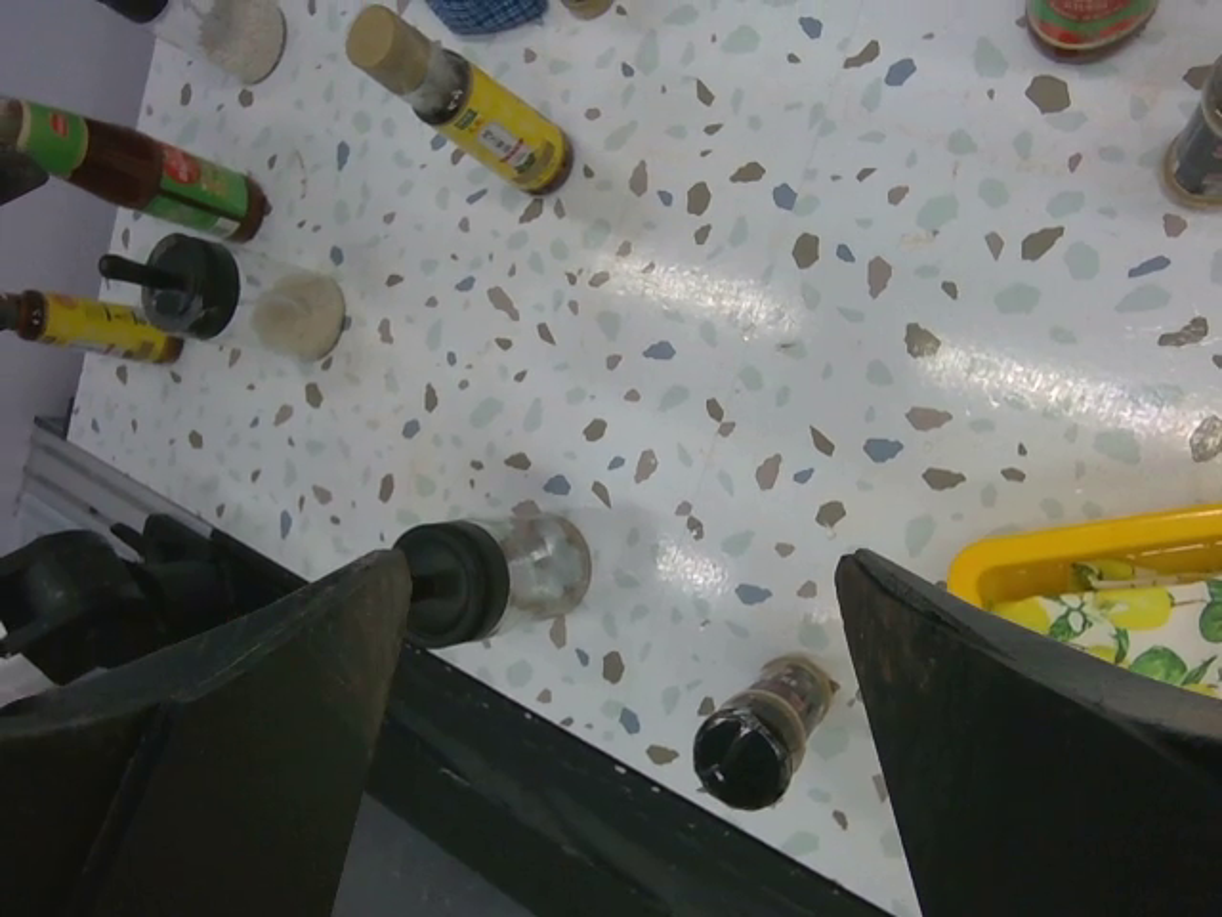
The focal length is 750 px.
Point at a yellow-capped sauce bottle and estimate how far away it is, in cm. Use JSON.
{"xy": [52, 319], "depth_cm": 52.7}
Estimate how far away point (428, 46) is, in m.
0.344
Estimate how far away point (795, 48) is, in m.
0.404
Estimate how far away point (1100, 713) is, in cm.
6.8
